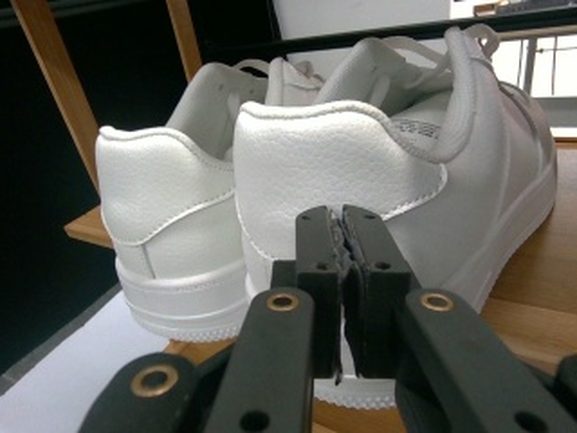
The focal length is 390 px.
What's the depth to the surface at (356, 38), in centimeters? 112.9
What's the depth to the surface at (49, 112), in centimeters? 110.7
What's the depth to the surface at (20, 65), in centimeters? 103.3
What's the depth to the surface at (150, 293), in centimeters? 17.6
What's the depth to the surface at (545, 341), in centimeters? 15.4
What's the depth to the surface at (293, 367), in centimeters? 5.5
